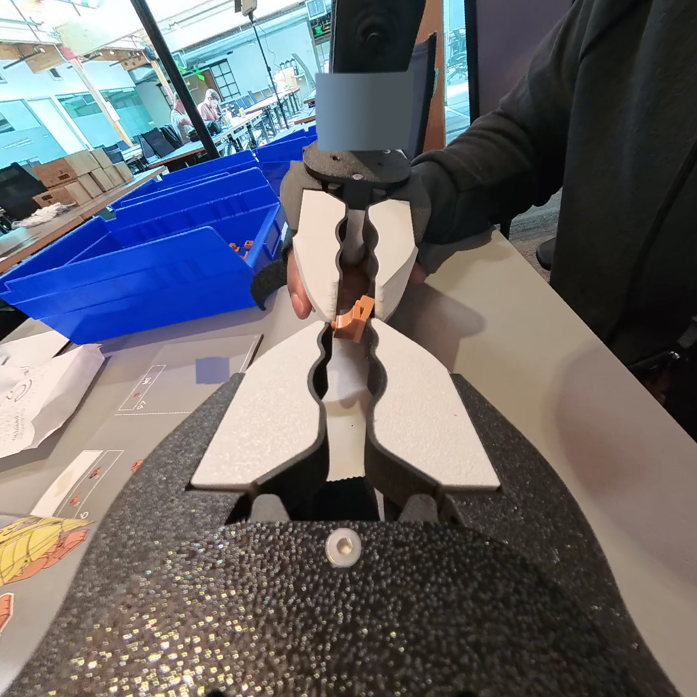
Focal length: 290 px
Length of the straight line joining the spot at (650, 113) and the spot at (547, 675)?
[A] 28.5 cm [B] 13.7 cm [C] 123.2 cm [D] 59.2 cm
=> A
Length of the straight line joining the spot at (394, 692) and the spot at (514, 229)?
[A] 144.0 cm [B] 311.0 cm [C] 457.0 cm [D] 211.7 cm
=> D
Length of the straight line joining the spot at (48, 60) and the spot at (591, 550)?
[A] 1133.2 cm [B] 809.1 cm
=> B
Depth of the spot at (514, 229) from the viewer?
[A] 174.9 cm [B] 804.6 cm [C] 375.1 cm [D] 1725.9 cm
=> A
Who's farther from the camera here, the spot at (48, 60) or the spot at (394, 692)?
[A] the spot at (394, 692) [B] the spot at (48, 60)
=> B
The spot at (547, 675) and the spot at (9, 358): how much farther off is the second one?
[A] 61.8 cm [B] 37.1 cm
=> B
